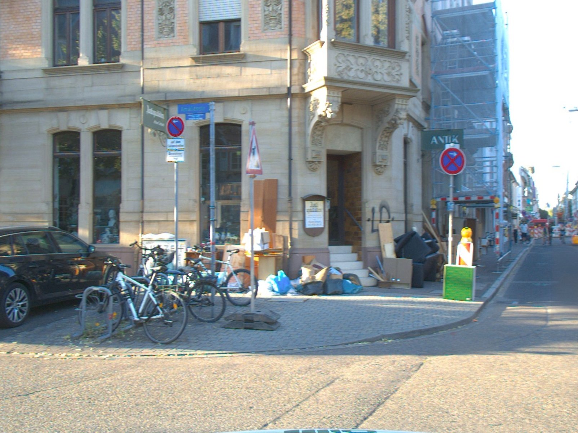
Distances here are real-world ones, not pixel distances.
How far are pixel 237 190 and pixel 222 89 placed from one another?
240 cm

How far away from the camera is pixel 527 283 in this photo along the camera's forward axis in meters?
16.4

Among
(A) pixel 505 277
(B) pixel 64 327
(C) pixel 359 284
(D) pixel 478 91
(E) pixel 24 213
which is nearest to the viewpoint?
(B) pixel 64 327

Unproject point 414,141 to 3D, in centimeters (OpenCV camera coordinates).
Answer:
(384, -218, 1772)

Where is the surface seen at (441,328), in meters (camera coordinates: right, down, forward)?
(2.36, 1.65, 8.97)

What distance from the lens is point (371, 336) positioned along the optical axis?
8.22 m

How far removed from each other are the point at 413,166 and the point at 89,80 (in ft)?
31.2

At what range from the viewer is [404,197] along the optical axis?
53.2 feet

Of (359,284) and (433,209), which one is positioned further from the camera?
(433,209)

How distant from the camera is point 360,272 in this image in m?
14.5

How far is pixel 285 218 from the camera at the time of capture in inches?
552

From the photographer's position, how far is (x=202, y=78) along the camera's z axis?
14.5 meters

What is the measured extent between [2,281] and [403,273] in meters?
9.07

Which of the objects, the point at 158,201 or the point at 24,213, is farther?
the point at 24,213

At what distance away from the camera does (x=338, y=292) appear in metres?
12.7

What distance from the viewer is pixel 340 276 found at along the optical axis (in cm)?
1324

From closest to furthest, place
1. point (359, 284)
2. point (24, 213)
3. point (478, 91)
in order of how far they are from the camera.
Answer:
point (359, 284) < point (24, 213) < point (478, 91)

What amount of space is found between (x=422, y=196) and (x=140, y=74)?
933 centimetres

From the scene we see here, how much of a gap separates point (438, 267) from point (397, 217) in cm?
249

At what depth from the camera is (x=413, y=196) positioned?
1757 centimetres

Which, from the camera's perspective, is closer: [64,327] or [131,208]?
[64,327]

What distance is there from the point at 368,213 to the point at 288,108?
10.6 feet

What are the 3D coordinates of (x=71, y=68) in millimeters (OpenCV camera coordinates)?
(-5723, -3716, 15428)
